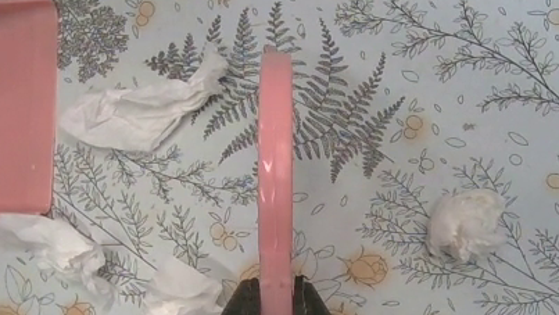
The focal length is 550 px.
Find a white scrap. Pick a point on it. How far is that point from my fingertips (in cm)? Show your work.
Where the fingertips would meet: pixel (279, 294), depth ≈ 14.9 cm
White scrap: pixel (135, 120), depth ≈ 31.7 cm
Ahead = object depth − fingertip depth = 31.7 − 14.9 = 16.8 cm
Right of the fingertips ≈ -8.6 cm
Down from the fingertips ≈ -8.0 cm
Straight-line distance = √(ahead² + right² + down²) = √(16.8² + (-8.6)² + (-8.0)²) = 20.5 cm
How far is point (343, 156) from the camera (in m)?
0.303
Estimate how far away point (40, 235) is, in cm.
33.0
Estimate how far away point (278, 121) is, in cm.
12.1
